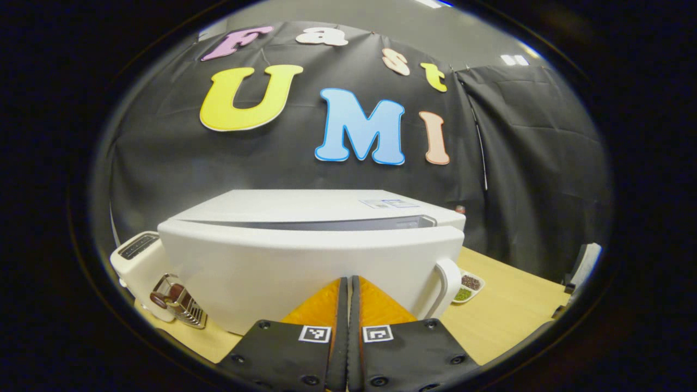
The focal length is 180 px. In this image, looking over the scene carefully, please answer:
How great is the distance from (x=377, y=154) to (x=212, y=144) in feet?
1.86

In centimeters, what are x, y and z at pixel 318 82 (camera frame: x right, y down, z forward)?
(-11.5, -48.2, 49.1)

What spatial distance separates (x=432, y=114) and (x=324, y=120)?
58.4 cm

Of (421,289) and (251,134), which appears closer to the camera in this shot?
(421,289)

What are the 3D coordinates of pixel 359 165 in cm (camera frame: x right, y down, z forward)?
(3.2, -13.6, 59.9)

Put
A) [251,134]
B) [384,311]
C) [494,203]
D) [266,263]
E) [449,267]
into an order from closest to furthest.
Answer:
1. [384,311]
2. [266,263]
3. [449,267]
4. [251,134]
5. [494,203]

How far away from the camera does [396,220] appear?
0.21 m

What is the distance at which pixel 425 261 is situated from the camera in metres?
0.15

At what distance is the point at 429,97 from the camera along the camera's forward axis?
727mm

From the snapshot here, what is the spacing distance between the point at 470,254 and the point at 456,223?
1.729 feet

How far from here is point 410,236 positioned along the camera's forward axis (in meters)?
0.16

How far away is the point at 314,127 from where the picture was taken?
0.52 metres

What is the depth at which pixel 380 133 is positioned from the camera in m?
0.61

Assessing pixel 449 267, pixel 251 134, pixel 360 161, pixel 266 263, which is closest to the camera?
pixel 266 263

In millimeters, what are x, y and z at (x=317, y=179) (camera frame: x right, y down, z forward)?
(-106, -71, 553)

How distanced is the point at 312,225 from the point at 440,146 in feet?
2.70

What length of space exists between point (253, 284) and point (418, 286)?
16.6 centimetres

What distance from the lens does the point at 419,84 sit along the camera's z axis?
0.69m

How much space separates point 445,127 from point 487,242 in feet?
2.59

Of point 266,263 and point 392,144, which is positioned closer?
point 266,263

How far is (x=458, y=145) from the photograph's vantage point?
815 mm

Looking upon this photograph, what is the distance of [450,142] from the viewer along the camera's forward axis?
78.9 centimetres

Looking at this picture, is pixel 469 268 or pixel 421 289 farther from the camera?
pixel 469 268
